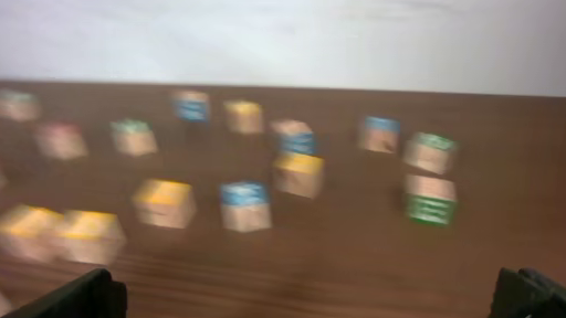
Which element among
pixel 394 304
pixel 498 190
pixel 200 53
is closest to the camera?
pixel 394 304

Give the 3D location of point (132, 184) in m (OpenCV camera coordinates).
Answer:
(-0.166, 0.029, 0.397)

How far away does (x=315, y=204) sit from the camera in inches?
14.11

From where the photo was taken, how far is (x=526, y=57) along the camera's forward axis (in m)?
0.53

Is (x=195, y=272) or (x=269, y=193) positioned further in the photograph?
(x=269, y=193)

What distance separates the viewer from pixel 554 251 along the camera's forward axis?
0.971ft

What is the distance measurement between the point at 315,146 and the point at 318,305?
22.6cm

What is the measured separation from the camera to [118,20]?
0.60 meters

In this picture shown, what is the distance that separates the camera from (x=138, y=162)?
43.3cm

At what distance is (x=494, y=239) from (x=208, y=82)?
50.1 cm

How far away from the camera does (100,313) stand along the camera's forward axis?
8.3cm

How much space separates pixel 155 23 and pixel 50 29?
19.6cm

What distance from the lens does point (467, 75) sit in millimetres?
559

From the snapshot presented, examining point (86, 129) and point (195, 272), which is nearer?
point (195, 272)

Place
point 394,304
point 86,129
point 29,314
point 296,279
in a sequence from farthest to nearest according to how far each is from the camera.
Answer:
point 86,129 → point 296,279 → point 394,304 → point 29,314

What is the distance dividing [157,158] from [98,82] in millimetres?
328

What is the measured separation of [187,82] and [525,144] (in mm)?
529

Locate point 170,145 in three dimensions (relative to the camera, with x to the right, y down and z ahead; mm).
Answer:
(-145, -18, 466)

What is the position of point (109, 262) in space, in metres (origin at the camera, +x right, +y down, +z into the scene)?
(-0.146, 0.088, 0.305)

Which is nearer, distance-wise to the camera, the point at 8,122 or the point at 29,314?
the point at 29,314

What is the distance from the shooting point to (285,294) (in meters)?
0.27

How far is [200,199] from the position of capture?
0.37m

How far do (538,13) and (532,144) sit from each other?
0.662 feet
